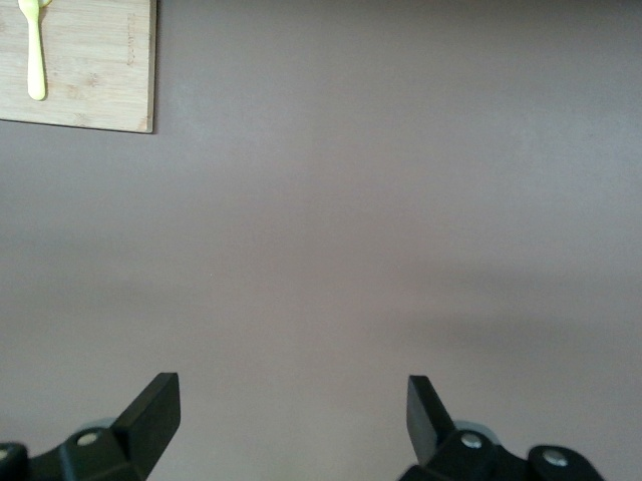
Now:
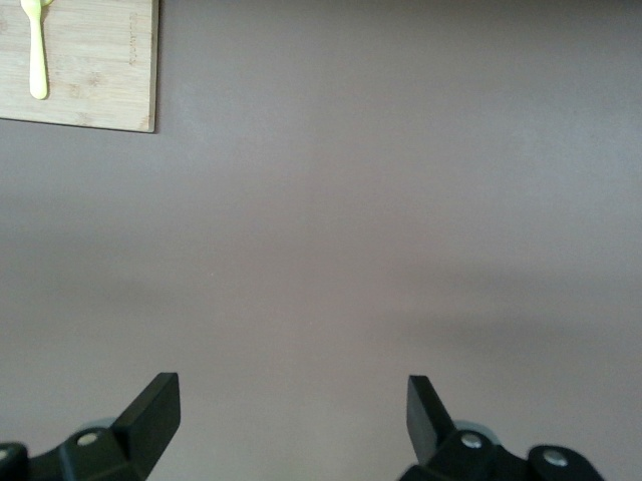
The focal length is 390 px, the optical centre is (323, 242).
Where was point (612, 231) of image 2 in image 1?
[611, 231]
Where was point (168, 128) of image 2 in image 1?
[166, 129]
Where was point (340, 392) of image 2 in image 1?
[339, 392]
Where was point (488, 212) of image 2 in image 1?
[486, 212]
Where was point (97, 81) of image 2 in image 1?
[95, 82]
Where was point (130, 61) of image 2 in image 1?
[128, 62]
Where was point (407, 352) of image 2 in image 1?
[406, 352]
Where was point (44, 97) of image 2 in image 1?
[42, 98]
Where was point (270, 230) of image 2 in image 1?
[268, 231]
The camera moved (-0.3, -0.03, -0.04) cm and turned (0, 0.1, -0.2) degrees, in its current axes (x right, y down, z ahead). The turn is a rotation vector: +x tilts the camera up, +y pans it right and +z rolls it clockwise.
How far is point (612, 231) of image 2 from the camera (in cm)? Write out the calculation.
Match in image 1: (611, 231)
Lens distortion: small
Without the rotation = (611, 231) rotated by (0, -0.1, 0.2) degrees = (610, 232)
Disparity in x = 610 - 612 = -2 px, too small to triangulate
Depth by eye ~ 53.8 cm
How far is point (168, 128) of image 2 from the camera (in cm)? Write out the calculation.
Match in image 1: (166, 129)
Lens distortion: small
Without the rotation = (166, 129) rotated by (0, -0.1, 0.2) degrees = (166, 128)
Disparity in x = 166 - 168 = -2 px, too small to triangulate
Depth by eye ~ 56.0 cm
